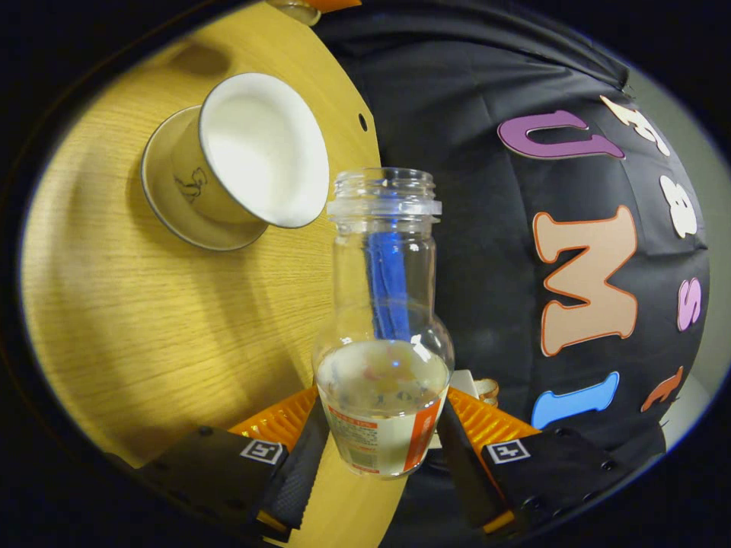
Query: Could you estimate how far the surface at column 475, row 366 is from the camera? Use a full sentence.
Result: The surface at column 475, row 366 sits 48.9 cm from the camera.
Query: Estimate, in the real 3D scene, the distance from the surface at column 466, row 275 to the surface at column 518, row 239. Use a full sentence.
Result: As the crow flies, the surface at column 466, row 275 to the surface at column 518, row 239 is 15.4 cm.
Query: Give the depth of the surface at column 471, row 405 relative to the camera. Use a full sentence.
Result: The camera sees the surface at column 471, row 405 at a depth of 9.7 cm.
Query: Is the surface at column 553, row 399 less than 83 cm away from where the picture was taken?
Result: Yes.
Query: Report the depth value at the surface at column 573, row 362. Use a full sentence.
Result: The surface at column 573, row 362 is at a depth of 38.1 cm.
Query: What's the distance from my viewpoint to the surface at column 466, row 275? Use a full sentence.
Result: From the viewpoint of this photo, the surface at column 466, row 275 is 50.3 cm away.
